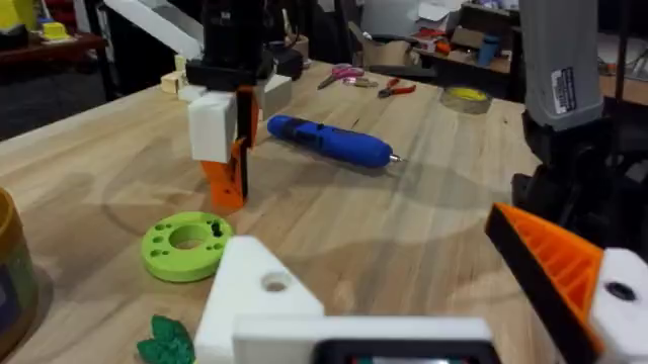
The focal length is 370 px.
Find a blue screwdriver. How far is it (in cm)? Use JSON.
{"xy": [347, 146], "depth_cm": 54.4}
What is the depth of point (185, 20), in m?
0.358
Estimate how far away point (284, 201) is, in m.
0.469
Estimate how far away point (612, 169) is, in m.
0.401
